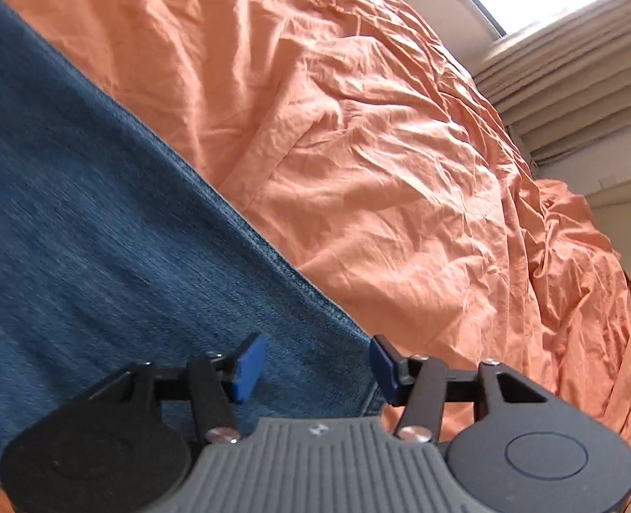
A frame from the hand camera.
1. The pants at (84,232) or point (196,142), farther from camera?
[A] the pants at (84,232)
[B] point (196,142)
[B]
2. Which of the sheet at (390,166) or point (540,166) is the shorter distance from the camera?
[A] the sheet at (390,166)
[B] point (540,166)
[A]
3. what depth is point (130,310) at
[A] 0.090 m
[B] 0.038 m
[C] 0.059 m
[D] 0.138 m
[D]
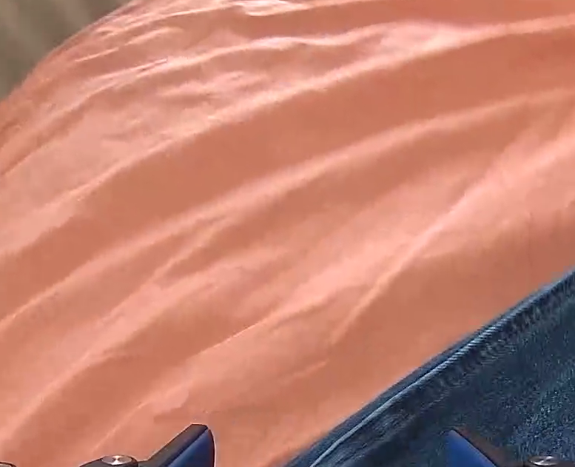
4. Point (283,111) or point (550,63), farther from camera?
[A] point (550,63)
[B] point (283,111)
[B]
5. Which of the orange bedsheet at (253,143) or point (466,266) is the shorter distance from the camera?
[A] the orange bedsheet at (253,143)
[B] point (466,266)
[B]
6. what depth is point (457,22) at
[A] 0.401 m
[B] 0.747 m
[A]
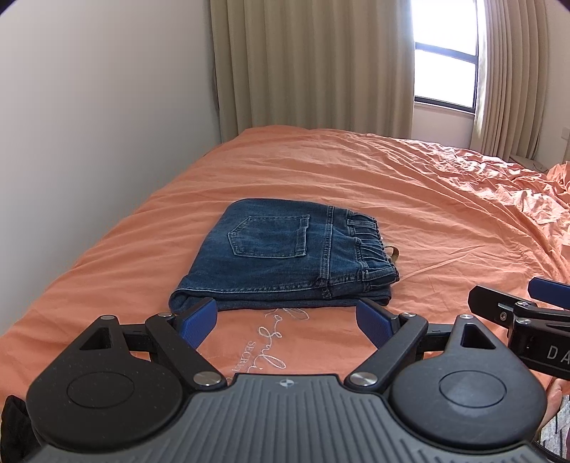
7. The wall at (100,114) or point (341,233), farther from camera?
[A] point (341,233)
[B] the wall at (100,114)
[B]
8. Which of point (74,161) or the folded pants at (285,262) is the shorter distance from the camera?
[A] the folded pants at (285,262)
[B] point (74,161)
[A]
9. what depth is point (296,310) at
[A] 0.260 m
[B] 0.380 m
[B]
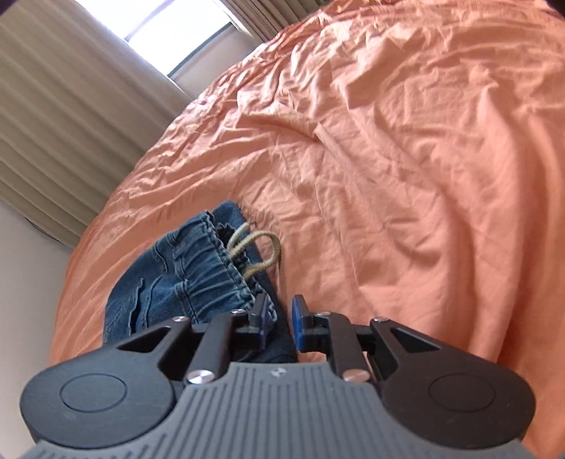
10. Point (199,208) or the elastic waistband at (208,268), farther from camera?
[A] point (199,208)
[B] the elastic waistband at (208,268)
[A]
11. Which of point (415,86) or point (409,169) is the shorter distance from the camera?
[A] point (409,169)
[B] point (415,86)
[A]
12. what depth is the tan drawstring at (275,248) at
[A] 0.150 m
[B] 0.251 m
[B]
